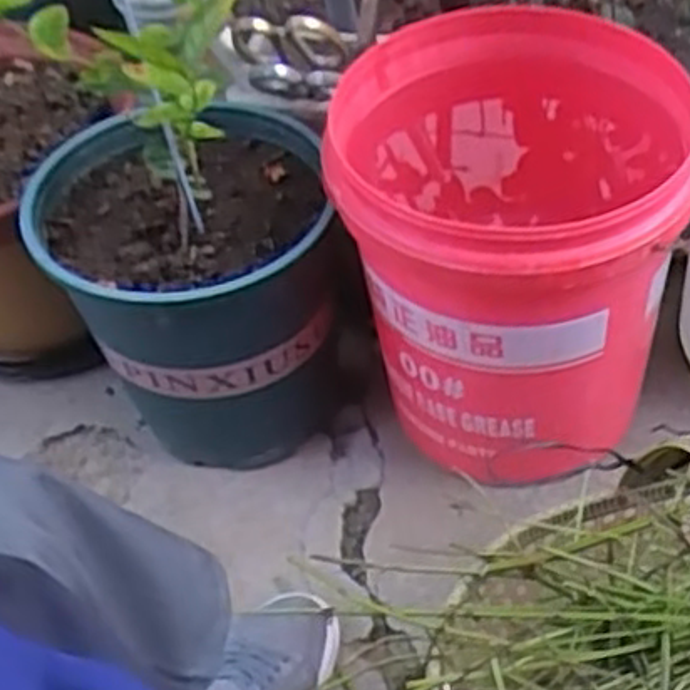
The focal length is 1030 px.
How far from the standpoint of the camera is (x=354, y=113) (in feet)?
2.87

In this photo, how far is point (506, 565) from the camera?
752 millimetres

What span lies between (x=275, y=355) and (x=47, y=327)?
279mm

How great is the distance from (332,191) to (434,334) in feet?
0.45

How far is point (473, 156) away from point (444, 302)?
0.40 meters

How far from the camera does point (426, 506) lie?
0.99 metres

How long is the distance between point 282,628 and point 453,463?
0.866 feet

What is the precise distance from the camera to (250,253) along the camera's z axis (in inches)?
35.41

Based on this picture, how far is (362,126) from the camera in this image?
35.22 inches

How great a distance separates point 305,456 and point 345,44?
38.5 centimetres

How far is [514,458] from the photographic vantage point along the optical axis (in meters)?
0.93

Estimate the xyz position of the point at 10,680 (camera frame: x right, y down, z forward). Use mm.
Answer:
(-97, 100, 315)

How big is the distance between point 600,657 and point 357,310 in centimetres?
51.9

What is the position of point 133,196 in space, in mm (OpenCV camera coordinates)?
(-175, -123, 947)

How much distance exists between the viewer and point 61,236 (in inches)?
36.34

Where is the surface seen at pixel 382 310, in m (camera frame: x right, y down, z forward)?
(0.034, -0.027, 0.881)

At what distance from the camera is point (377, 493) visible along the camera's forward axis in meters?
0.98

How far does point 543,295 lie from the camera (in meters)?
0.76
